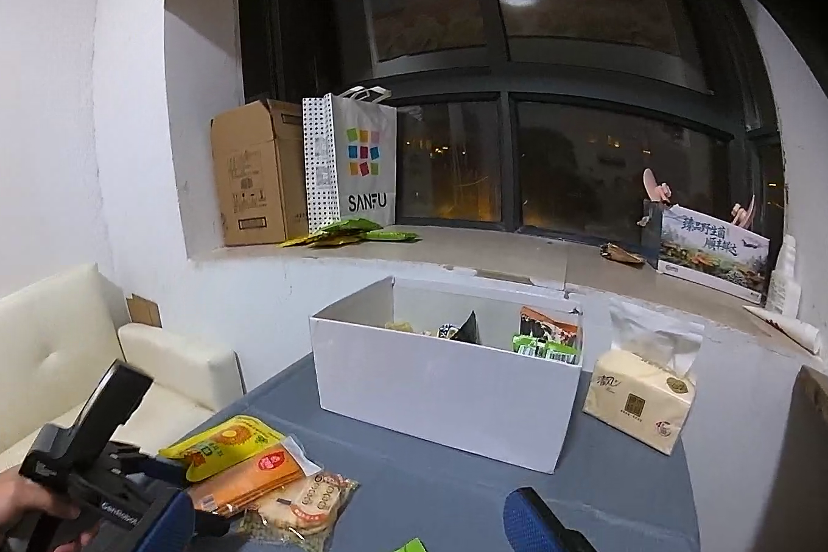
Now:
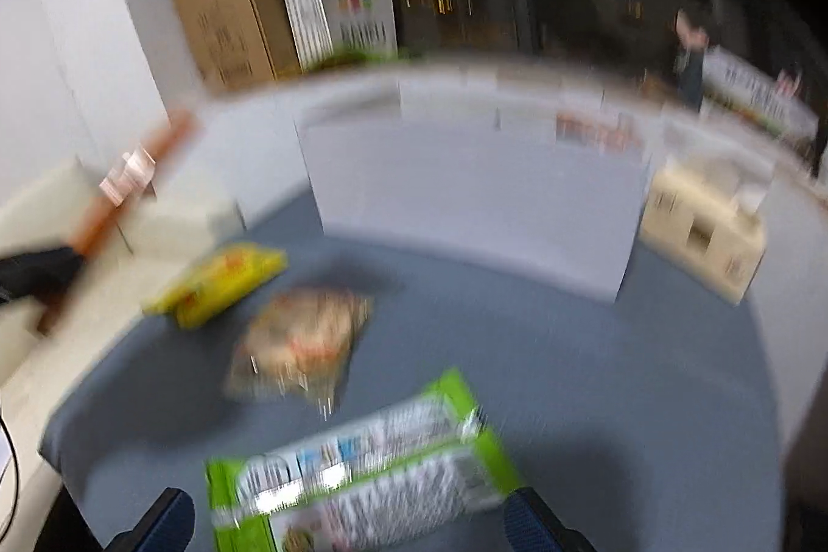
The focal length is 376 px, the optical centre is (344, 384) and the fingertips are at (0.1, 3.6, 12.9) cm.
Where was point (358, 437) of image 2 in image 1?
out of view
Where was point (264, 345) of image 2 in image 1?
[272, 509]
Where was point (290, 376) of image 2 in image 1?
[292, 534]
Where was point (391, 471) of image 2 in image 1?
out of view
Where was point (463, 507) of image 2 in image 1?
out of view
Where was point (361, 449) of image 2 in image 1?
out of view
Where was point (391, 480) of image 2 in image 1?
out of view
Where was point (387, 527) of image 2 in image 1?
out of view
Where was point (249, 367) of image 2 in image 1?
[259, 524]
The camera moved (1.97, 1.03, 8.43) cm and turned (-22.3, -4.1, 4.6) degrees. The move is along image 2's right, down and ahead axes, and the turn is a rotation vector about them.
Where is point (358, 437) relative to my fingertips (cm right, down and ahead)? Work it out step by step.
Same point in image 1: out of view, so can't triangulate
Depth ≈ 19.0 cm
Right of the camera = (x − centre x) × depth / focal length = (358 − 344) × 19.0 / 376 = 0.7 cm
Down from the camera = (y − centre y) × depth / focal length = (437 − 384) × 19.0 / 376 = 2.7 cm
From the fingertips = (right, down, depth) − fingertips = (0.7, 2.7, 19.0) − (0.1, 3.6, 12.9) = (0.6, -0.9, 6.1) cm
Between the fingers? no
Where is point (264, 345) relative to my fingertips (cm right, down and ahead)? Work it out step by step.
Same point in image 1: (272, 509)
Lens distortion: small
With the camera's turn undone = (272, 509) rotated by (22.3, 4.1, -4.6) degrees = (307, 362)
Shift in x = 307 − 264 = 43 px
Pixels from centre = 307 − 344 = -37 px
Depth = (focal length × move right − pixels from centre × move ahead) / shift = (376 × 1.97 − (-37) × 8.43) / 43 = (740.72 − (-311.91)) / 43 = 1052.63 / 43 = 24.5 cm
Right of the camera = (x − centre x) × depth / focal length = (264 − 344) × 24.5 / 376 = -5.2 cm
Down from the camera = (y − centre y) × depth / focal length = (345 − 384) × 24.5 / 376 = -2.5 cm
From the fingertips = (right, down, depth) − fingertips = (-5.2, -2.5, 24.5) − (0.1, 3.6, 12.9) = (-5.3, -6.1, 11.6) cm
Between the fingers? no
